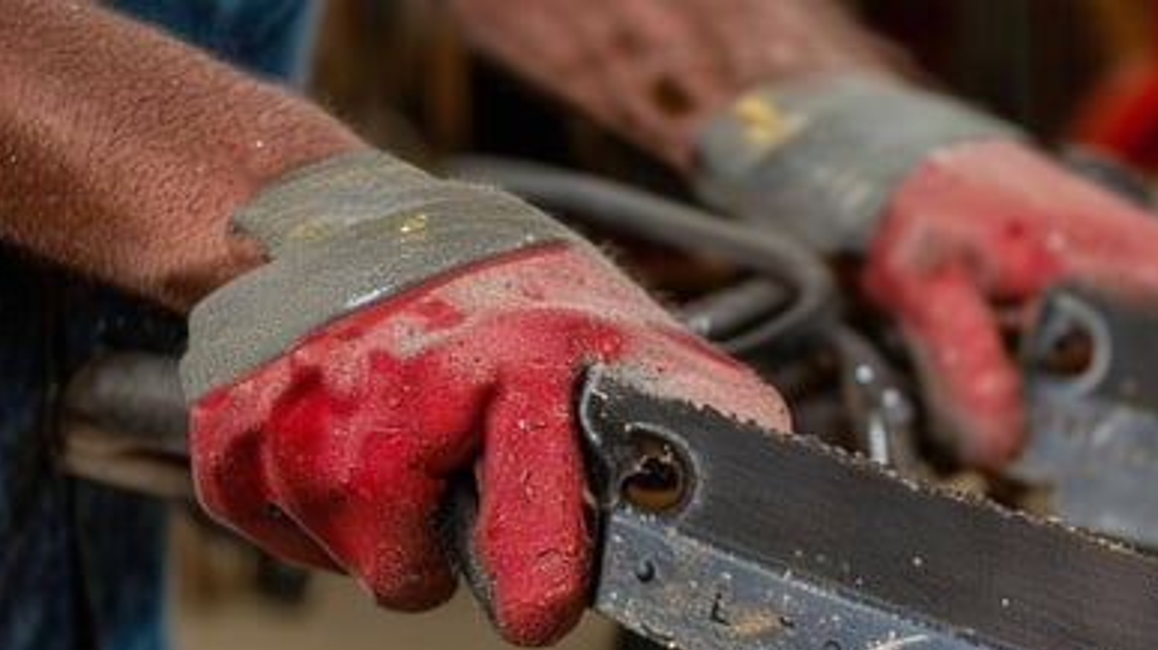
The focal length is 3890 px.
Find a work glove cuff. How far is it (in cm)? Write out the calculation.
Position in the image: (345, 256)
Endpoints: (190, 325), (507, 193)
Apparent size = sqrt((507 - 190)^2 + (325 - 193)^2) = 343 px
Physical size: about 7.4 cm
Depth = focal length * physical size / apparent size = 3890 * 7.4 / 343 = 83.9 cm
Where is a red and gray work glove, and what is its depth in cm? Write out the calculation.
Position in the image: (426, 381)
Endpoints: (193, 333), (785, 423)
Apparent size = sqrt((785 - 193)^2 + (423 - 333)^2) = 599 px
Physical size: about 12.7 cm
Depth = focal length * physical size / apparent size = 3890 * 12.7 / 599 = 82.5 cm
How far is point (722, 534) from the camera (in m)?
0.821
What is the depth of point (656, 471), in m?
0.823
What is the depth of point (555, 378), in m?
0.813
